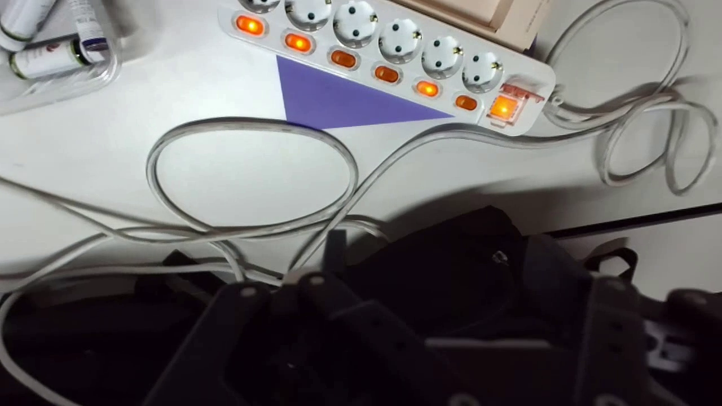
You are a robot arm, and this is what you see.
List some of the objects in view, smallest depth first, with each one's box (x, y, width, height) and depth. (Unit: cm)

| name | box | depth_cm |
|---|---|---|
| white cylindrical bottle | [70, 0, 38, 51] | 34.6 |
| white cylindrical bottle | [9, 39, 94, 41] | 36.7 |
| white power strip | [218, 0, 338, 136] | 38.2 |
| clear plastic tray | [0, 0, 121, 116] | 38.7 |
| black bag | [341, 206, 250, 136] | 40.2 |
| purple triangle | [277, 56, 175, 73] | 42.4 |
| white cable | [0, 0, 718, 333] | 47.7 |

